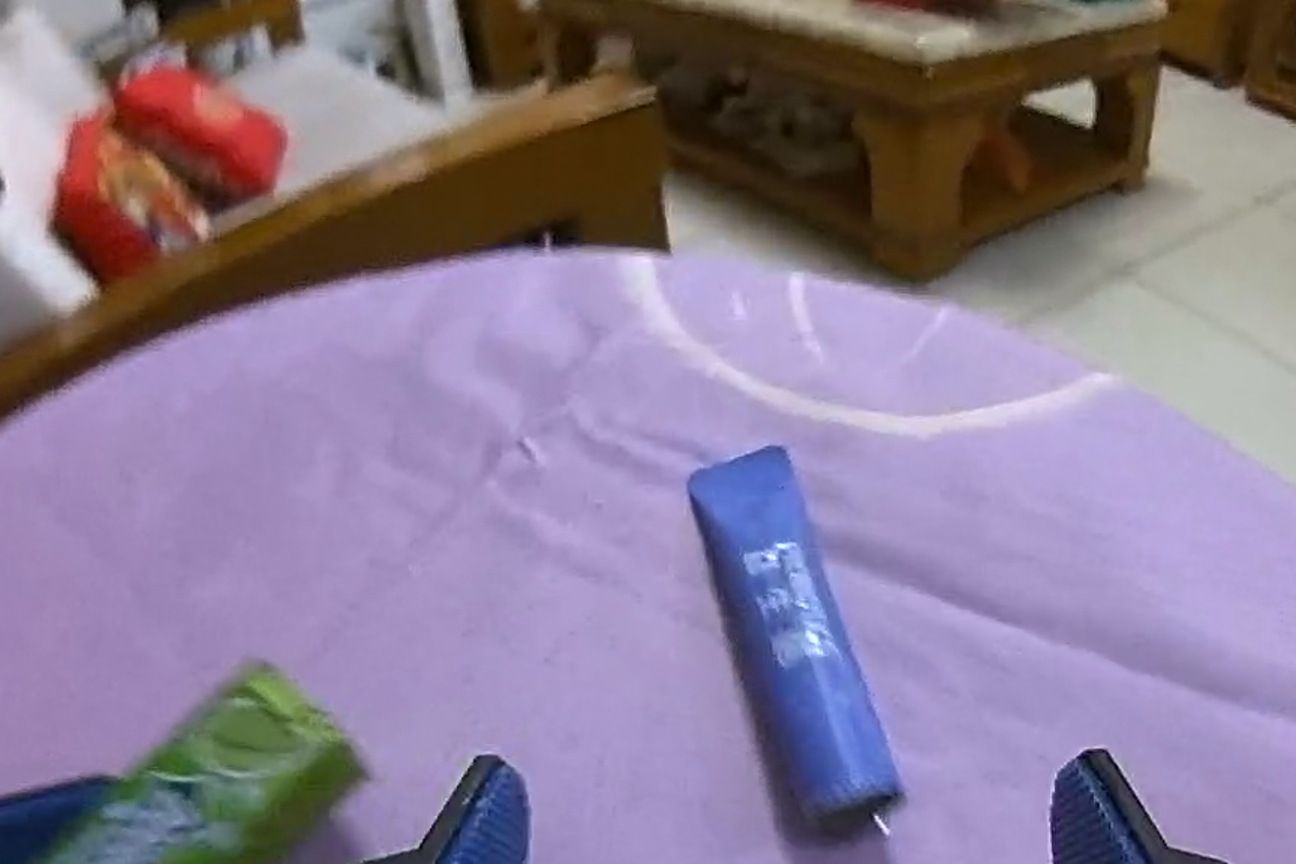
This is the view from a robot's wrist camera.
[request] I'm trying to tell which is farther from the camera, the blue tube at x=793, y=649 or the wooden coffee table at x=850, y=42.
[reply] The wooden coffee table
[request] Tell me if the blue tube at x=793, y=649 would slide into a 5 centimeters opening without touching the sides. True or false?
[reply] True
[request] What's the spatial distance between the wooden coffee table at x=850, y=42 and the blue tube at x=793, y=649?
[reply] ~1.48 meters
